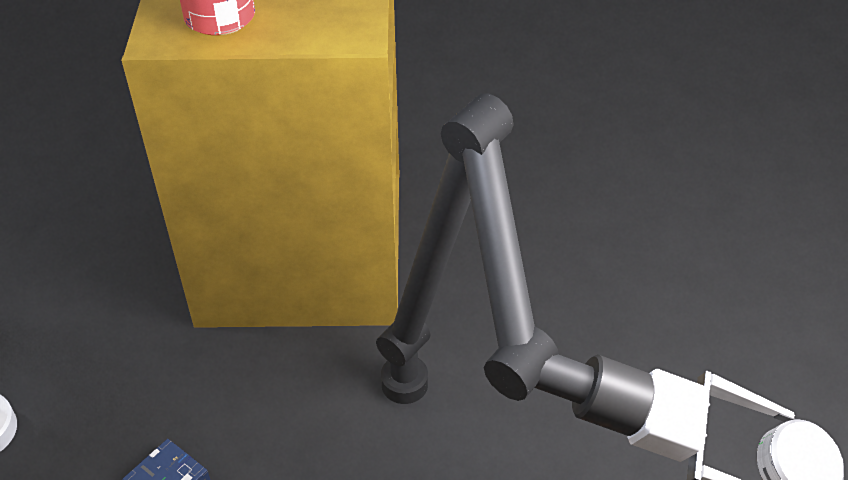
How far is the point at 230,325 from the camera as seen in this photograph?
1595mm

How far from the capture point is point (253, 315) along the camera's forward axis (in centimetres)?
157.7

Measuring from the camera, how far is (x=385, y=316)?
5.190ft

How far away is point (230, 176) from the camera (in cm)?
136.4

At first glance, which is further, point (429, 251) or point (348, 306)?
point (348, 306)

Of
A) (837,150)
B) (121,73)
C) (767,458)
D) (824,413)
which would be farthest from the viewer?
(121,73)

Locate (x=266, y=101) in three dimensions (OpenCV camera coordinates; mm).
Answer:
(-193, -170, 1272)

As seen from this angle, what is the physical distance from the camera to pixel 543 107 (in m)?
1.95

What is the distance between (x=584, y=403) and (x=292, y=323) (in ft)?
2.20

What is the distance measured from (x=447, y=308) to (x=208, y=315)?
0.37m

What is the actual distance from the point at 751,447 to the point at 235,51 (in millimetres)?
878

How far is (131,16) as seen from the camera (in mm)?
2154

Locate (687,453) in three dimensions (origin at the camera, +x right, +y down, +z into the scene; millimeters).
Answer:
(262, 212, 1034)

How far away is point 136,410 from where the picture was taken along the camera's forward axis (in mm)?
1495

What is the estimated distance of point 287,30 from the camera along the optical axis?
1.26 m

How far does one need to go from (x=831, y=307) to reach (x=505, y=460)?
58.7 cm

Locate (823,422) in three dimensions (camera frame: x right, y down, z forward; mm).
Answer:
(567, 259, 1475)

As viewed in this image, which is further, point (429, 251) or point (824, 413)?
point (824, 413)

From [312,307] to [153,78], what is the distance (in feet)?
1.52

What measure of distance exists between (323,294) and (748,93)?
3.113ft

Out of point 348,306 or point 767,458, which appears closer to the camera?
point 767,458

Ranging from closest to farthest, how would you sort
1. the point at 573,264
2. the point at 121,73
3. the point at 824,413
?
the point at 824,413 < the point at 573,264 < the point at 121,73

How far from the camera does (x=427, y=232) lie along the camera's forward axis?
3.970 feet
